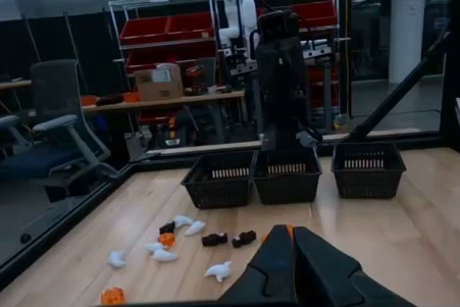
Sideways move to line up with the white ghost at pixel (219, 270), please. (in centimetres) A rough figure will do.
Answer:
8 centimetres left, approximately.
Relative to the gripper's current aim, how far over and up or down is the orange pumpkin at pixel (113, 297) in centimetres? A rough figure will do.
Answer:
Move 19 centimetres left and 18 centimetres down.
in gripper frame, up/down to the white ghost at pixel (219, 270) in centimetres? A rough figure will do.
Answer:
The white ghost at pixel (219, 270) is 17 centimetres down.
How far is the white ghost at pixel (219, 270) from me, looking through this camera in centimetres? A rough figure will do.
Answer:
Roughly 38 centimetres from the viewpoint.
